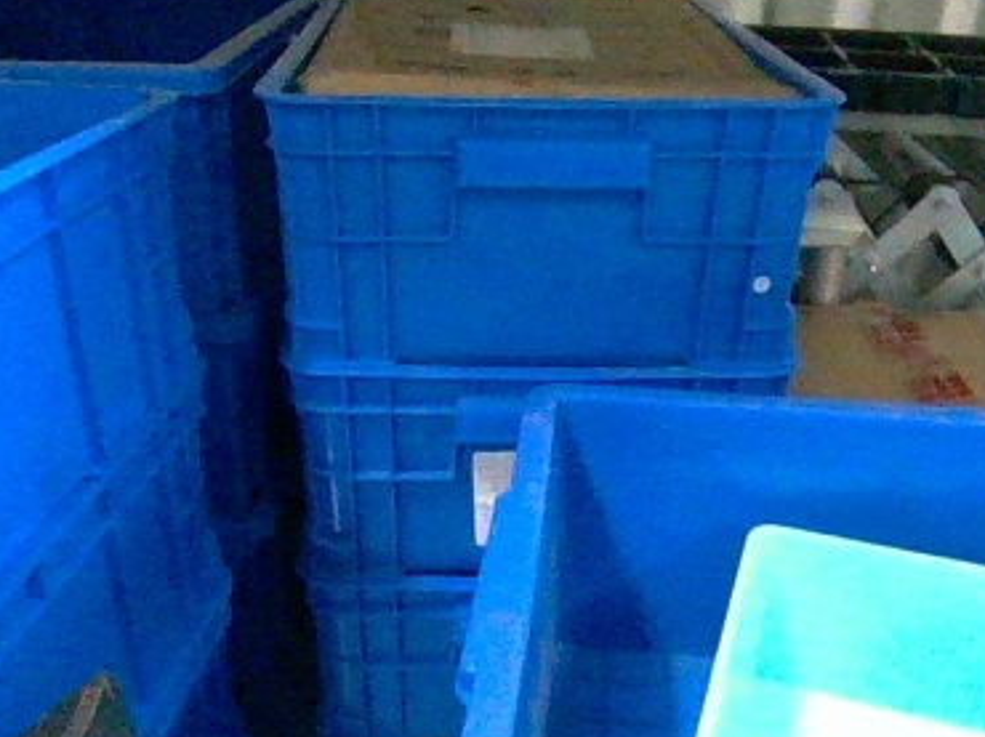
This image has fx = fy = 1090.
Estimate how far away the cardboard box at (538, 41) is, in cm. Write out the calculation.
Actual size ≈ 28.3 cm
Edge pixels: (326, 37), (736, 45)
Size in pixels = √((736 − 326)² + (45 − 37)²) = 410 px
Distance = focal length × actual size / size in pixels = 1090 × 28.3 / 410 = 75.2 cm
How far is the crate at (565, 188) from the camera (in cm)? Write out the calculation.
Actual size ≈ 29.6 cm
Edge pixels: (280, 188), (807, 188)
Size in pixels = 807 − 280 = 527 px
Distance = focal length × actual size / size in pixels = 1090 × 29.6 / 527 = 61.2 cm
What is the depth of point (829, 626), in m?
0.585
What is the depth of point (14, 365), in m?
0.446
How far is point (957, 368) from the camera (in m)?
0.975
